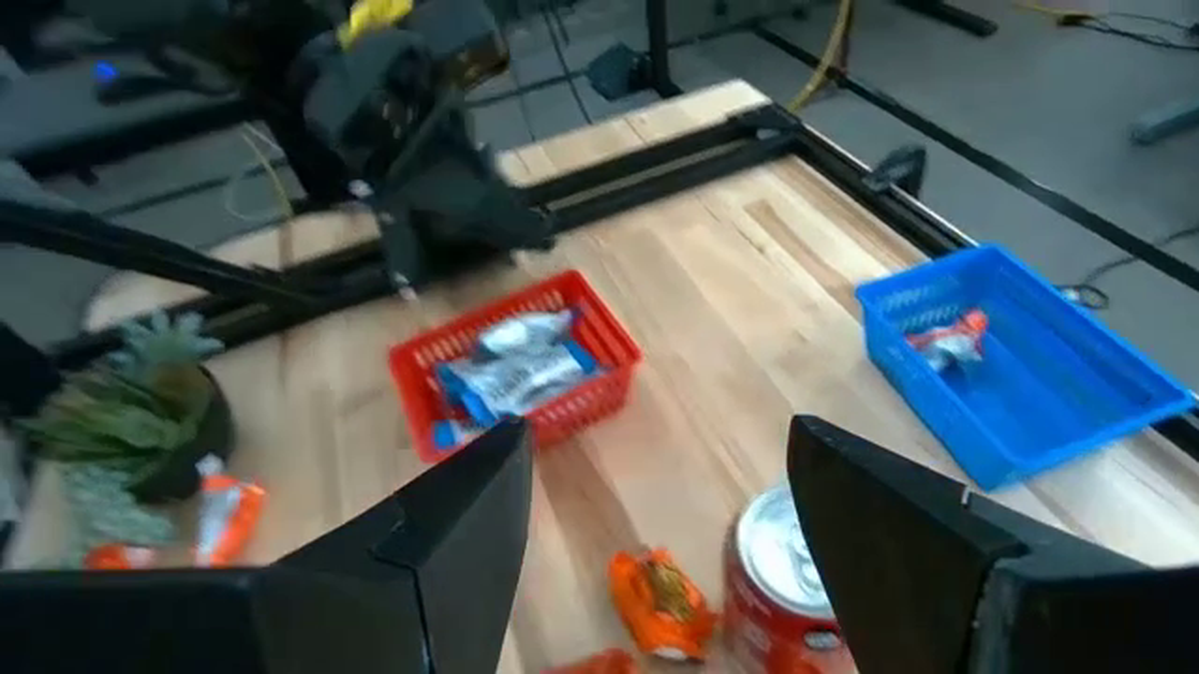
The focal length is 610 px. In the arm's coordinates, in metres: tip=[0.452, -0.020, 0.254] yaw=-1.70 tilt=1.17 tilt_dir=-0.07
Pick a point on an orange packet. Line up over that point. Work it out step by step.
Orange packet: pixel (660, 600)
Where the gripper would land: below the picture
Gap right in the picture ≈ -0.020 m
Gap up in the picture ≈ 0.069 m
Picture right, in the arm's axes = (cos(yaw), sin(yaw)) = (cos(-1.70), sin(-1.70)) = (-0.129, -0.992)
Picture up, in the arm's axes = (-sin(yaw), cos(yaw)) = (0.992, -0.129)
Move = gap right × picture right + gap up × picture up = -0.020 × (-0.129, -0.992) + 0.069 × (0.992, -0.129) = (0.071, 0.011) m
Target = tip + move = (0.452, -0.020) + (0.071, 0.011) = (0.523, -0.009) m
Distance to move = √(0.071² + 0.011²) = 0.072 m
Lined up to begin with (within 0.02 m)? 0.072 ≥ 0.02, so no
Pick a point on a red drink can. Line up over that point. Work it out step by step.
Red drink can: pixel (784, 639)
Where the gripper would land: below the picture
Gap right in the picture ≈ 0.031 m
Gap up in the picture ≈ 0.020 m
Picture right, in the arm's axes = (cos(yaw), sin(yaw)) = (cos(-1.70), sin(-1.70)) = (-0.129, -0.992)
Picture up, in the arm's axes = (-sin(yaw), cos(yaw)) = (0.992, -0.129)
Move = gap right × picture right + gap up × picture up = 0.031 × (-0.129, -0.992) + 0.020 × (0.992, -0.129) = (0.016, -0.033) m
Target = tip + move = (0.452, -0.020) + (0.016, -0.033) = (0.468, -0.053) m
Distance to move = √(0.016² + (-0.033)²) = 0.037 m
Lined up to begin with (within 0.02 m)? 0.037 ≥ 0.02, so no
